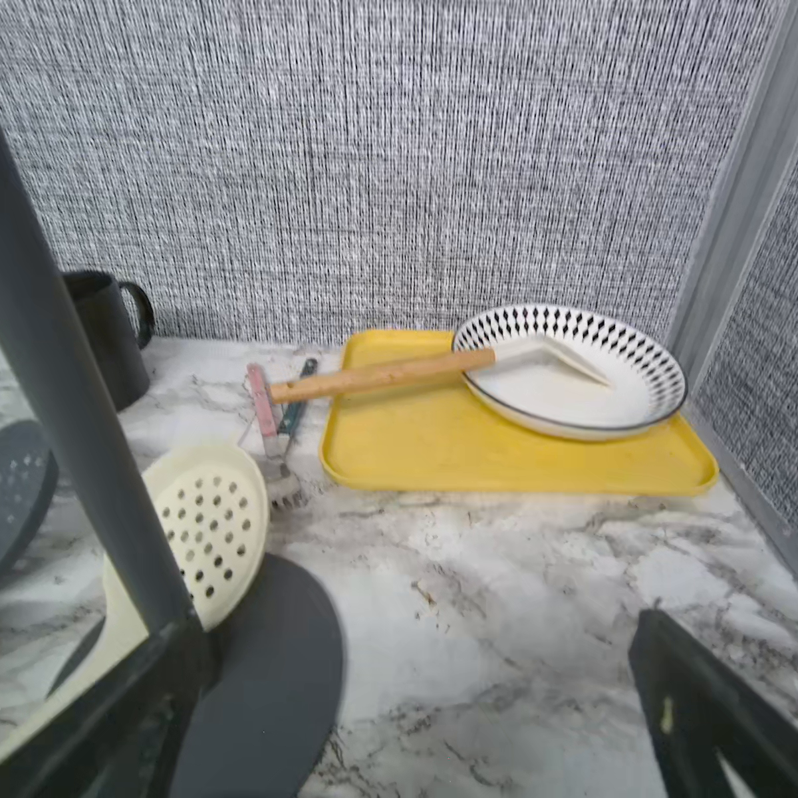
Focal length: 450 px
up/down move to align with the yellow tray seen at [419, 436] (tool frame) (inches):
down 4.5
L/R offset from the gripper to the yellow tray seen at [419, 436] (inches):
left 0.1
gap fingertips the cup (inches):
15.4
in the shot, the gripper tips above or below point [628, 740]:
above
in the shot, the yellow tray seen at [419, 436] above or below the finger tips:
above
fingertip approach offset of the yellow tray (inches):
10.1
